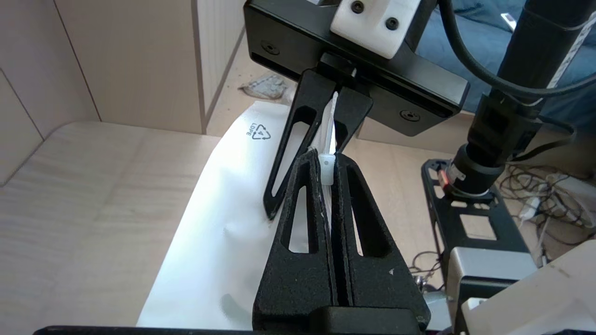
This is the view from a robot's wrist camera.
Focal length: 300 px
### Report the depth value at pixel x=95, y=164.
about 326 mm

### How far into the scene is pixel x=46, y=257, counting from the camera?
about 254 mm

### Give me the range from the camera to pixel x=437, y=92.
about 169 mm

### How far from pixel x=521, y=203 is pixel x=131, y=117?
about 1740 mm

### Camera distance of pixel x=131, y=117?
about 365 mm

